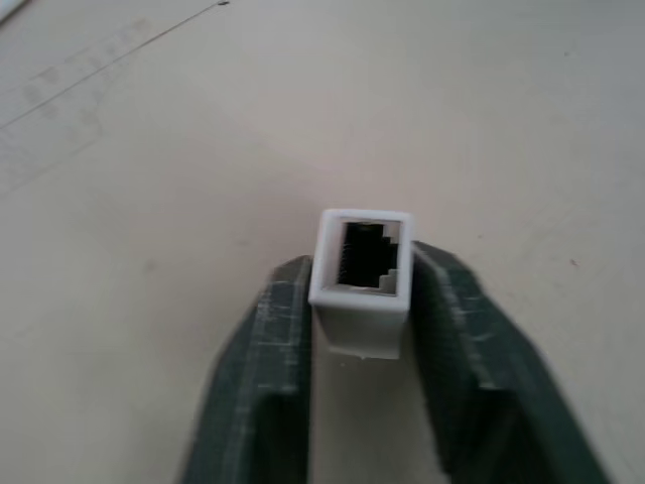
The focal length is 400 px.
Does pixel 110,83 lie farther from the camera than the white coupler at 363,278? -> yes
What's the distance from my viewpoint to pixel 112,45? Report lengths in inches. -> 7.4 inches
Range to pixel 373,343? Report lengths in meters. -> 0.093 meters
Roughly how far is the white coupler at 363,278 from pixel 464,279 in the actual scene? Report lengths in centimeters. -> 2.5 centimeters
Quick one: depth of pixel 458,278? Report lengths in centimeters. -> 7.5 centimeters
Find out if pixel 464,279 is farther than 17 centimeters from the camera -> no
